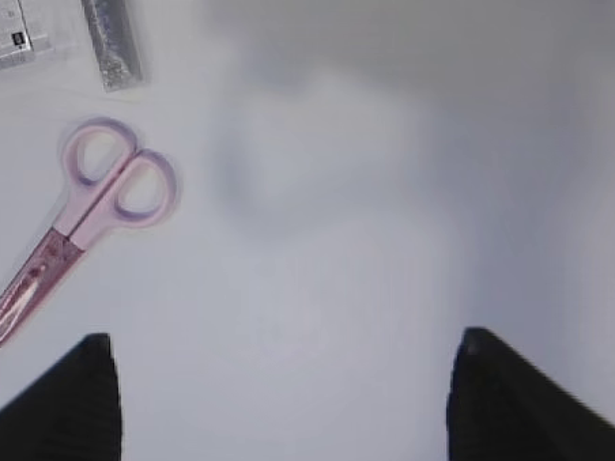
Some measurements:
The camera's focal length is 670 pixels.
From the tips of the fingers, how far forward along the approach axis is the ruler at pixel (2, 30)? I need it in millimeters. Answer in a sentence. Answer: The forward offset of the ruler at pixel (2, 30) from the gripper's fingertips along the tool axis is 192 millimeters.
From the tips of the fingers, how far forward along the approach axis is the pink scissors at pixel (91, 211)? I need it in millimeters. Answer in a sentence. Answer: The forward offset of the pink scissors at pixel (91, 211) from the gripper's fingertips along the tool axis is 175 millimeters.
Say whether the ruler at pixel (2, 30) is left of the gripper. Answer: Yep.
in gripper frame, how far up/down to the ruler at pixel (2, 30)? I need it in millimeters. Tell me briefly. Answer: Move the gripper 25 millimeters up.
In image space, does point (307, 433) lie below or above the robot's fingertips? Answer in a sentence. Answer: Point (307, 433) appears below the robot's fingertips in the photo.
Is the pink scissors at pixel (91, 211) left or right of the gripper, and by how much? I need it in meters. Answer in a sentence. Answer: The lateral move that lines the hand up with the pink scissors at pixel (91, 211) is 0.082 meters to the left.
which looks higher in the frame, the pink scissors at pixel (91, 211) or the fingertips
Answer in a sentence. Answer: In the frame, the pink scissors at pixel (91, 211) appears higher than the fingertips.
